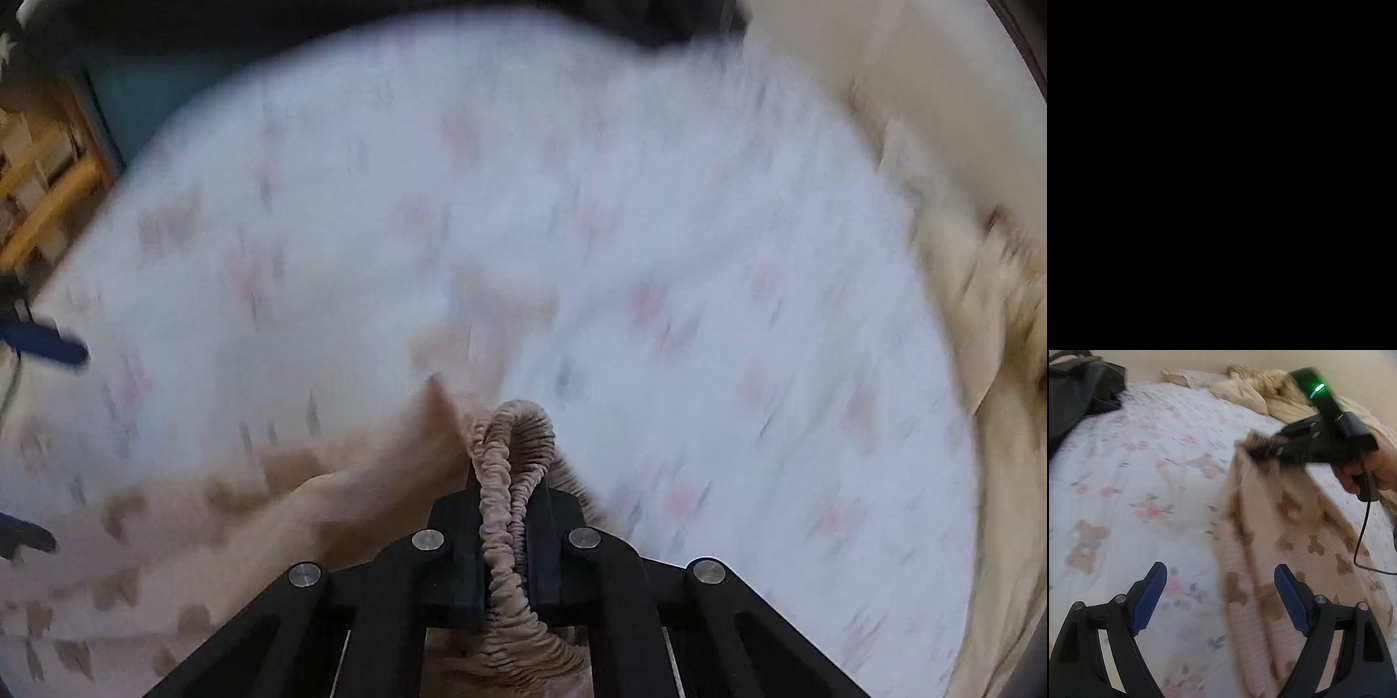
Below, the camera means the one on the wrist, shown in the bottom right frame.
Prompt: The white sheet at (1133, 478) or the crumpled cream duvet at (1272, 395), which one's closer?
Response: the white sheet

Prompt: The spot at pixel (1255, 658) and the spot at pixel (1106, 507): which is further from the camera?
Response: the spot at pixel (1106, 507)

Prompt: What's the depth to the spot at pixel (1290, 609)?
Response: 3.2 inches

